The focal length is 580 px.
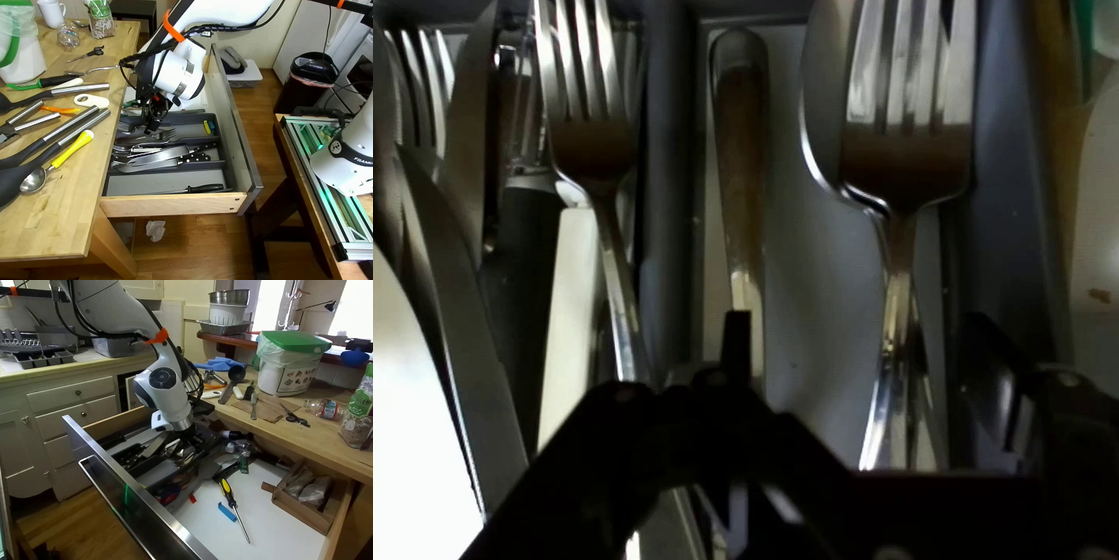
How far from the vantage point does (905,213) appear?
18.3 centimetres

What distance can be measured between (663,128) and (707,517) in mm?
131

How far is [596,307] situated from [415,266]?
59 millimetres

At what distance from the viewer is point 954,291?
7.66 inches

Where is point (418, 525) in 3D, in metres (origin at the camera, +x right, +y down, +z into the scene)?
(-0.100, 0.075, 0.176)

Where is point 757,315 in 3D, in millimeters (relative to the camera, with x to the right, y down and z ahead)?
(4, 12, 190)

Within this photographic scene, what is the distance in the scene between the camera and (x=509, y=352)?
0.187 metres

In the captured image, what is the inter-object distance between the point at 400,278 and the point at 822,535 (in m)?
0.168

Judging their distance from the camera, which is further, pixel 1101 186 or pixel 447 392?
pixel 1101 186

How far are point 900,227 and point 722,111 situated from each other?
75 millimetres

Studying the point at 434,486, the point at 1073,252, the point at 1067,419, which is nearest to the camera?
the point at 1067,419

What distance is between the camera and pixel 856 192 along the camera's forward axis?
0.187 m

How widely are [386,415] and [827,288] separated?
0.146m

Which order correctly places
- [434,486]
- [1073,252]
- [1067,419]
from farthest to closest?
[1073,252]
[434,486]
[1067,419]

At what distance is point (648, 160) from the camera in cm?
19.6

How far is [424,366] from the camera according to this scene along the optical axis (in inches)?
7.03

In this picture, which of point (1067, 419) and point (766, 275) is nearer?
point (1067, 419)

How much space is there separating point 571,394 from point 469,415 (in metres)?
0.031

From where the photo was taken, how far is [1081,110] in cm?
19.2

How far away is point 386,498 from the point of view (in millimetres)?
178

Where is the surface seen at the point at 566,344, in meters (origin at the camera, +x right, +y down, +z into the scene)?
(-0.060, 0.021, 0.191)

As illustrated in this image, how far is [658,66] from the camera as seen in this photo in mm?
204

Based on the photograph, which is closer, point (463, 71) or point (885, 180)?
point (885, 180)
